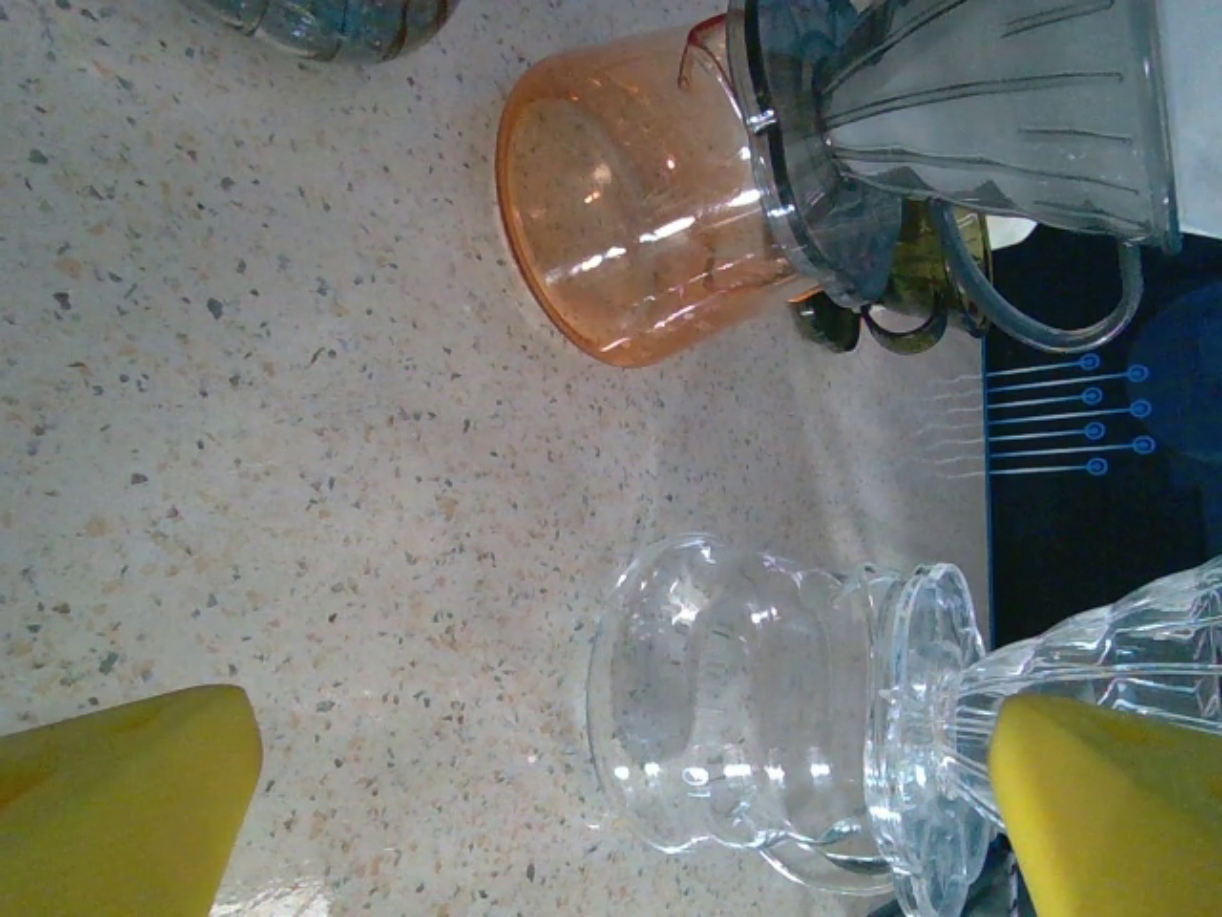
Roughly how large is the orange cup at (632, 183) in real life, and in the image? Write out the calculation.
True size ~ 9.2 cm
Edge pixels: (588, 48), (686, 347)
Size in pixels = sqrt((686 - 588)**2 + (347 - 48)**2) = 315 px
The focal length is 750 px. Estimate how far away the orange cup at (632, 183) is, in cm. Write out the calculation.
Depth = focal length * true size / size in pixels = 750 * 9.2 / 315 = 21.9 cm
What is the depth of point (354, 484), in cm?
18.3
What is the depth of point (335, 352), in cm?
18.2
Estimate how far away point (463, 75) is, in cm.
22.3
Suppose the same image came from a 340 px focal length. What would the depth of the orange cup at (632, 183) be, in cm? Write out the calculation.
Depth = focal length * true size / size in pixels = 340 * 9.2 / 315 = 9.9 cm
